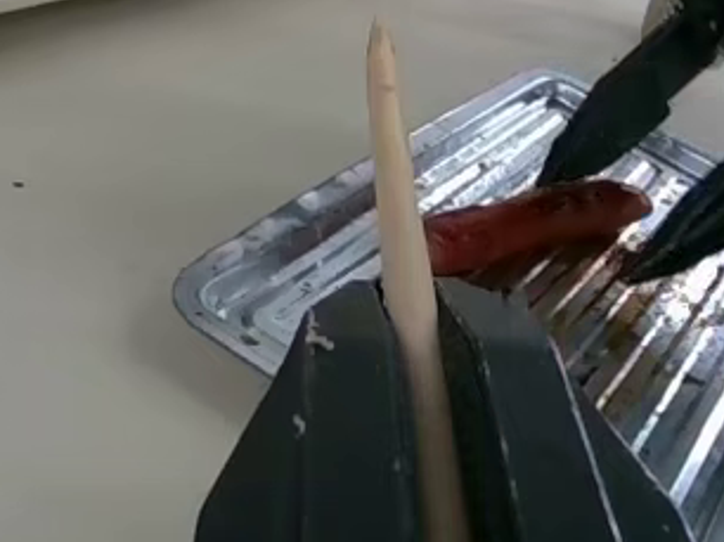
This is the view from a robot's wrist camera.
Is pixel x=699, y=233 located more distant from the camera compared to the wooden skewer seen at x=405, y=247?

Yes

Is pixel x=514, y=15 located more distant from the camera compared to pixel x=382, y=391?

Yes

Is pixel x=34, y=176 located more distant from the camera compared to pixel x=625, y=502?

Yes

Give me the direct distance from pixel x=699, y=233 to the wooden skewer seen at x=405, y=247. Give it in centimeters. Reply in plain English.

Pixel x=699, y=233 and the wooden skewer seen at x=405, y=247 are 18 centimeters apart.

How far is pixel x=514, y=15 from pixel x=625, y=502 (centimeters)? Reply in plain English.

From pixel x=514, y=15 to pixel x=625, y=502 it is 47 centimeters.

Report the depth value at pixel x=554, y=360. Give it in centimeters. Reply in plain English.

In camera coordinates, pixel x=554, y=360 has a depth of 8 centimeters.

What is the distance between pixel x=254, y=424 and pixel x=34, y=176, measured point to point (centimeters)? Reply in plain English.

Pixel x=254, y=424 and pixel x=34, y=176 are 22 centimeters apart.

